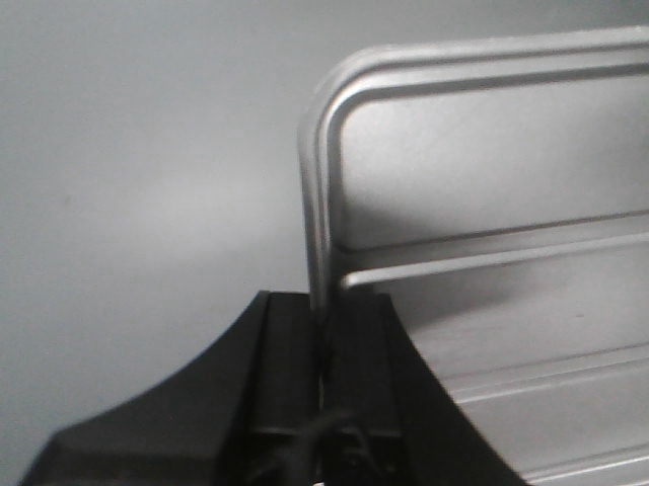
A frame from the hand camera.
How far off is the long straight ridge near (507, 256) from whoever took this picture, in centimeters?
about 12.6cm
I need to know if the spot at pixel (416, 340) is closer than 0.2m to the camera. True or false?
true
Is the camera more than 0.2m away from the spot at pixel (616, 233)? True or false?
false
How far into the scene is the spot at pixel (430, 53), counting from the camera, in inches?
about 4.5in
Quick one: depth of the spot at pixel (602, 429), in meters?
about 0.175m
